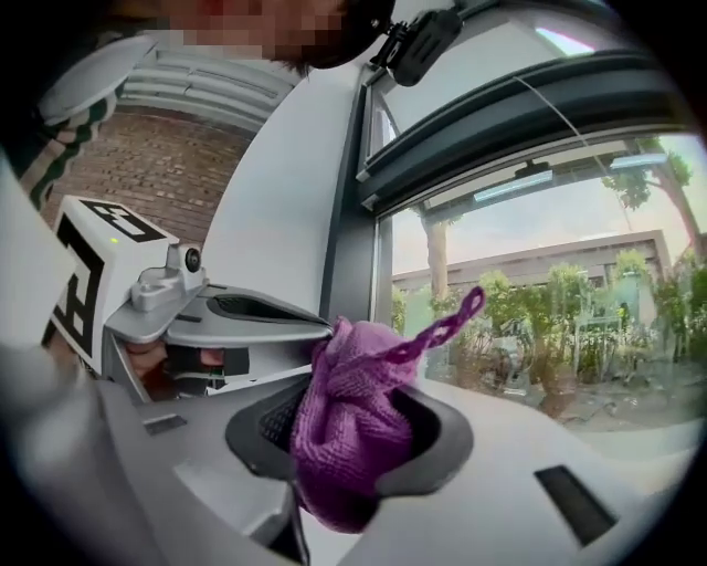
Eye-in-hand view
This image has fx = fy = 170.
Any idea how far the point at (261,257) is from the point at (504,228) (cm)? 43.3 centimeters
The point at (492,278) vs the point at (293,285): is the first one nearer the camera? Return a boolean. True
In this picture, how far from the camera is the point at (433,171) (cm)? 28.1 centimeters
